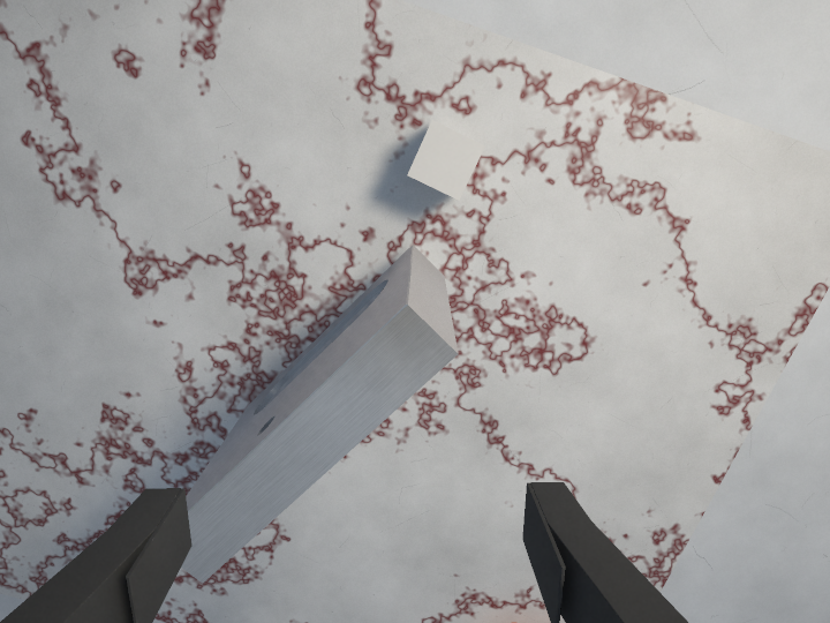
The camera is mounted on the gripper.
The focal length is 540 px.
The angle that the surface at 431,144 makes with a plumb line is 90 degrees.
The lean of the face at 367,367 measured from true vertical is 90 degrees.
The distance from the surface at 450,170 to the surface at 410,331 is 4.2 in.
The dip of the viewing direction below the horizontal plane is 74 degrees.
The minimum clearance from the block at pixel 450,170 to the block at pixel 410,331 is 1.3 in.
